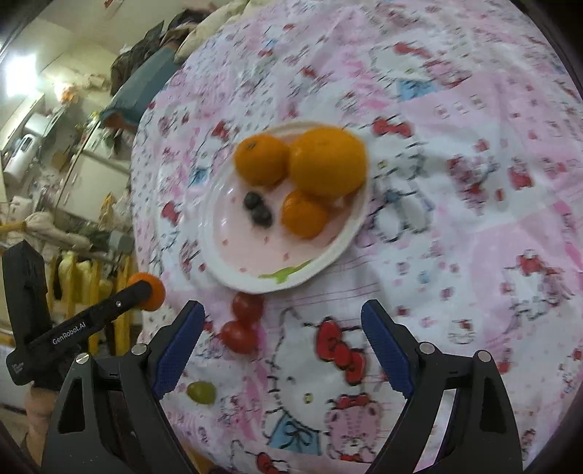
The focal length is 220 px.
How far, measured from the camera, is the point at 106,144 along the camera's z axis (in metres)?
1.81

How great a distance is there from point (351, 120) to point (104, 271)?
2.39 meters

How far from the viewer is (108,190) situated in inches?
75.07

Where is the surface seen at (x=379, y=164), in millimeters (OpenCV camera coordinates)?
(85, -68, 177)

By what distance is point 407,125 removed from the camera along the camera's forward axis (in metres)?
0.17

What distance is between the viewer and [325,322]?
172 millimetres

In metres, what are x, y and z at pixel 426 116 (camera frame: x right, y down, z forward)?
(0.138, -0.121, 0.158)

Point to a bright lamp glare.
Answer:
[9,78]

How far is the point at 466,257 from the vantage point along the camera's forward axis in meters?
0.12

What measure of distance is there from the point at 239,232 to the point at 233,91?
330 millimetres

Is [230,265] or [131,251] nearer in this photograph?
[230,265]

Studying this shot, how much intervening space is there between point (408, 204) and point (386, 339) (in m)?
0.12

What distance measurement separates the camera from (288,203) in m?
0.20

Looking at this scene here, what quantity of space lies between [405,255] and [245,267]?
149 millimetres

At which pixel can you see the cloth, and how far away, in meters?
(456, 174), 0.139 meters

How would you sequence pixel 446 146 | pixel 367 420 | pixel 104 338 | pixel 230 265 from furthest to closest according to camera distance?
pixel 104 338 → pixel 230 265 → pixel 446 146 → pixel 367 420

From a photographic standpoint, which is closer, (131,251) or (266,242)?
(266,242)

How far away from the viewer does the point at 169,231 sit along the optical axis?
1.016 feet

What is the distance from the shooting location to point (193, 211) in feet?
0.98
